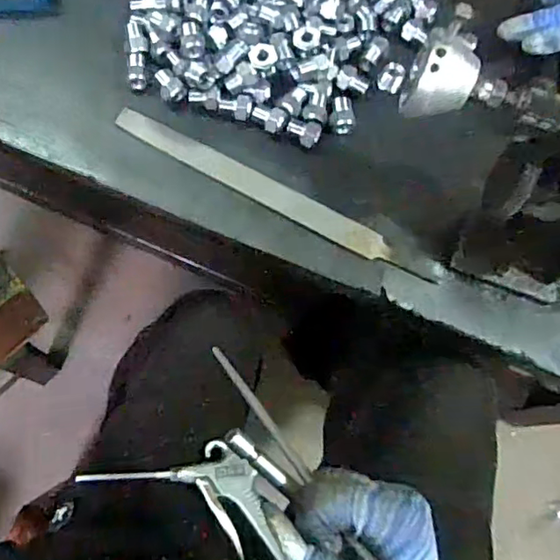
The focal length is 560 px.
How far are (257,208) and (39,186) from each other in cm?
60.9

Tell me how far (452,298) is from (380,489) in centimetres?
21.3

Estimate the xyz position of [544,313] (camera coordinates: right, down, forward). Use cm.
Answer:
(20.2, 2.0, 50.4)

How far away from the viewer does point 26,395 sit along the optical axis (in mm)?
912

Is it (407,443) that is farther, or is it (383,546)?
(407,443)

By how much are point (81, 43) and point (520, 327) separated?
45.6 cm

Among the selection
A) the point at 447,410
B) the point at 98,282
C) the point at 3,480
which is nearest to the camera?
the point at 447,410

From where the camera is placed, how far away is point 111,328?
0.997 m

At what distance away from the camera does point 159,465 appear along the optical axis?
21.14 inches

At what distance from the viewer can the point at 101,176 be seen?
46.8 centimetres

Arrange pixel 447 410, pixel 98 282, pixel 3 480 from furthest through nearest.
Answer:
pixel 98 282 → pixel 3 480 → pixel 447 410

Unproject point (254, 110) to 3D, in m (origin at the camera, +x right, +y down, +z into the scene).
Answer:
(-0.026, -0.153, 0.484)

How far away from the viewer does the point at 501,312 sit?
0.501 metres

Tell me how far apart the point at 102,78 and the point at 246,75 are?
13.4cm

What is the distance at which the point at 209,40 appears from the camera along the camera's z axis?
473 mm

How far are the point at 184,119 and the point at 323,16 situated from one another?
0.525ft

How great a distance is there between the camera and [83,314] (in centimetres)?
98.8

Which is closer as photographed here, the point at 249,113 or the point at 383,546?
the point at 383,546

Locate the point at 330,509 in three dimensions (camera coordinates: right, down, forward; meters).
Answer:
(0.020, 0.109, 0.303)

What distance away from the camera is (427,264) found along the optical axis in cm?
49.7

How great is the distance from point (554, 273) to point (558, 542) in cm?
75.2

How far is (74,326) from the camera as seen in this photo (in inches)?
38.35
